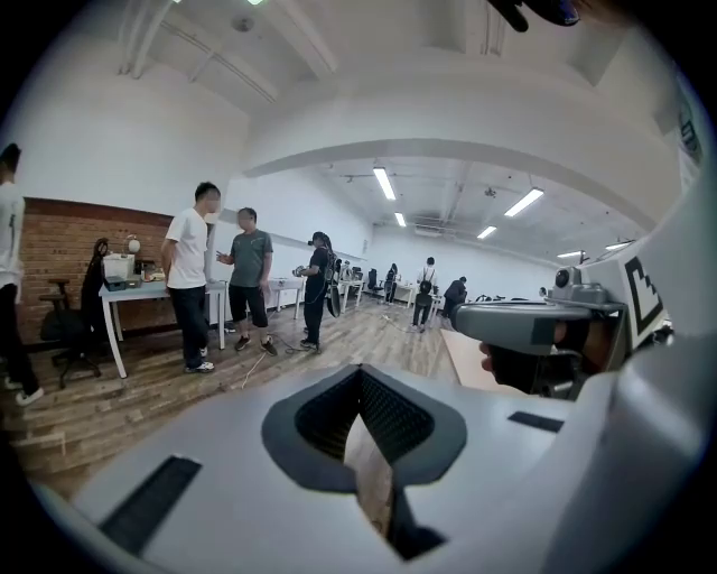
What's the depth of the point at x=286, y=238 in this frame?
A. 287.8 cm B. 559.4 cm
A.
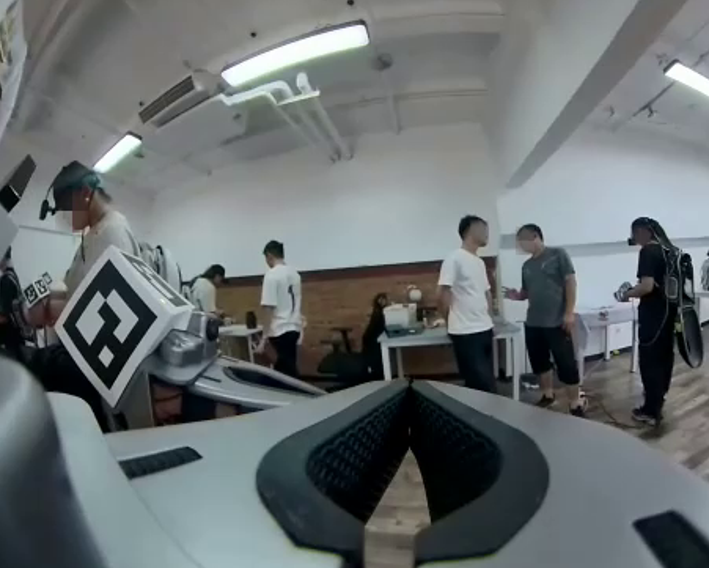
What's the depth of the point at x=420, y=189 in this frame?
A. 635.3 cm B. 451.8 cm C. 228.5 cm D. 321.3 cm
C.
